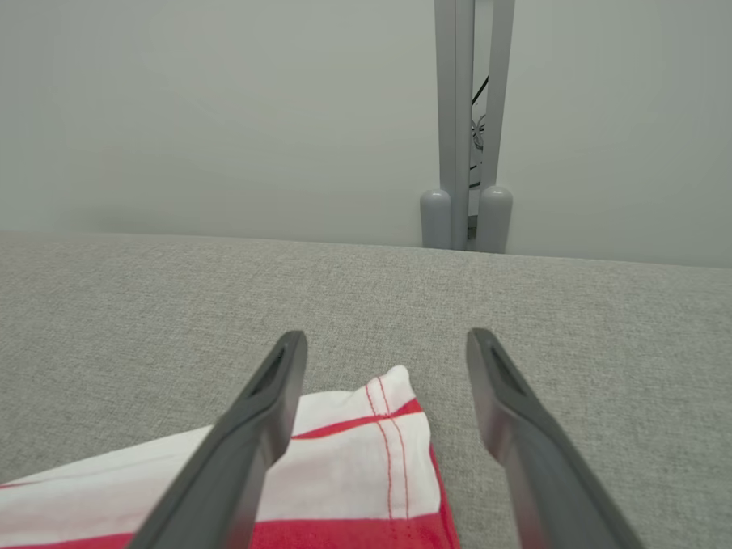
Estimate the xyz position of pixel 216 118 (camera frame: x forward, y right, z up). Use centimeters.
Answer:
(48.7, -18.0, 18.7)

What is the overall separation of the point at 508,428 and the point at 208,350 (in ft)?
0.531

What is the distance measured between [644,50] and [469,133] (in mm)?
167

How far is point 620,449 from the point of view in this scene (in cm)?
14.4

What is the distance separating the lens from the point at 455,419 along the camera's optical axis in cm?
15.9

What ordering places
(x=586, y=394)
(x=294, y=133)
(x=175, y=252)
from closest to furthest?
(x=586, y=394), (x=175, y=252), (x=294, y=133)

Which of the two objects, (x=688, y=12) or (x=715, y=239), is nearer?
(x=688, y=12)

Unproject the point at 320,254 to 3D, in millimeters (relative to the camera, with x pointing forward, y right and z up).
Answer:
(255, -29, 13)

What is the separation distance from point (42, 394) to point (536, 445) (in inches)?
8.75

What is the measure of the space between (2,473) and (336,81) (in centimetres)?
40.0

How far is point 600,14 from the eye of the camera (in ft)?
1.065

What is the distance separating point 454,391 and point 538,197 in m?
0.368

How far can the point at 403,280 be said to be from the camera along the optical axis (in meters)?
0.228

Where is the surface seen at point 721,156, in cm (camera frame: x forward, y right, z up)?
(37.2, 34.7, 11.5)

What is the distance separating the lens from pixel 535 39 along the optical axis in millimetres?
352

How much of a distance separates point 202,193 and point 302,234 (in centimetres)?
15.1

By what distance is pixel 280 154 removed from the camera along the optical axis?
50.3 centimetres

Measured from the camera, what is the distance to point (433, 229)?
52.5 centimetres

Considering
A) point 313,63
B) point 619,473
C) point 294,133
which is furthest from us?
point 294,133

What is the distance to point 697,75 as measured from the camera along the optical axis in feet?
1.090

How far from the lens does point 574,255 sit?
51.1 centimetres

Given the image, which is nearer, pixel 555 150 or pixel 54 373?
pixel 54 373

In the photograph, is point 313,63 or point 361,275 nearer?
point 361,275
